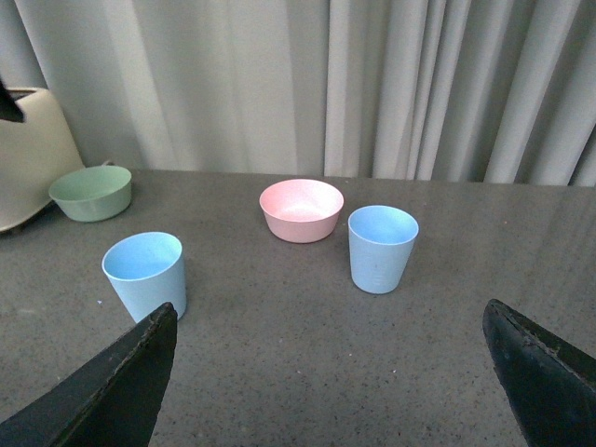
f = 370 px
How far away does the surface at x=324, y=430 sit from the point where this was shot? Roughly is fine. about 31cm
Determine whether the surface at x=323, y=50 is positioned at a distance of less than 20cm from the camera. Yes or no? no
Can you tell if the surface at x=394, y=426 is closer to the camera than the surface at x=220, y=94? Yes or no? yes
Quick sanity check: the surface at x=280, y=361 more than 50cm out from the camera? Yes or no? no
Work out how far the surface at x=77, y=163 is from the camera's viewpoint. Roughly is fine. about 69cm
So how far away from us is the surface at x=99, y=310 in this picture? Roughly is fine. about 42cm
